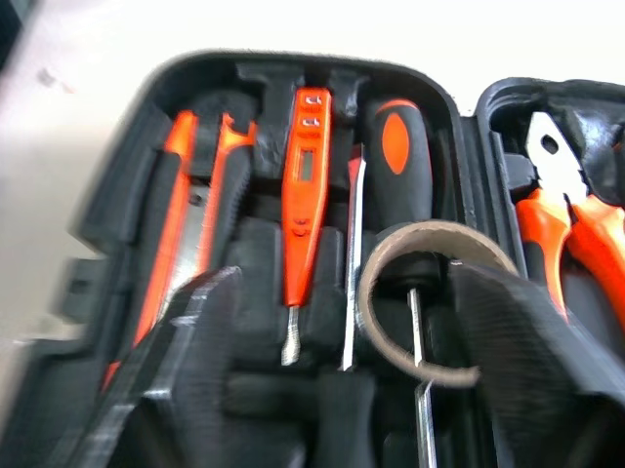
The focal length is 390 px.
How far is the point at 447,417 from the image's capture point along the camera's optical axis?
4.74 inches

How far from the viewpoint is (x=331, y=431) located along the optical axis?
115mm

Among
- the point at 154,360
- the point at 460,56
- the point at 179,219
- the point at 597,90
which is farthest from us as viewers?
the point at 460,56

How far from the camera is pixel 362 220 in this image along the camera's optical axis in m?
0.153

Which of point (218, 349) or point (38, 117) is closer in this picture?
point (218, 349)

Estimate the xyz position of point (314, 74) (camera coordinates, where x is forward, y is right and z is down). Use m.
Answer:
(0.178, 0.003, -0.074)

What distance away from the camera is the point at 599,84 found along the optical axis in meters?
0.171

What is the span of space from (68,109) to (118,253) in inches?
4.28

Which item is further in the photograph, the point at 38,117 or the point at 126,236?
the point at 38,117

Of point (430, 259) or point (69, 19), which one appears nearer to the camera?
point (430, 259)

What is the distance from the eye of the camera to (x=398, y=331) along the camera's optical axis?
12.9 centimetres

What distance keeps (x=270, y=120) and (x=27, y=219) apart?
0.372 ft

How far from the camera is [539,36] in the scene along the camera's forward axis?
0.219 metres

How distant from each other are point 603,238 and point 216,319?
0.469 feet

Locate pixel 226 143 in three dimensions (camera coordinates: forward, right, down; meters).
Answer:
(0.161, -0.035, -0.038)

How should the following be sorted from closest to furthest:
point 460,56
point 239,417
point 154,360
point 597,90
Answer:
point 154,360, point 239,417, point 597,90, point 460,56

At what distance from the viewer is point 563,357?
0.060 metres

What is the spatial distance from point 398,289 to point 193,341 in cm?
8.5

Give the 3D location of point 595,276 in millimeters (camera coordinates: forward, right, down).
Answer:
(142, 107, 16)

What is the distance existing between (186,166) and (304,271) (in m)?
0.065

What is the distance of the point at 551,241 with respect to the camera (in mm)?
142

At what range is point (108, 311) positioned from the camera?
122mm
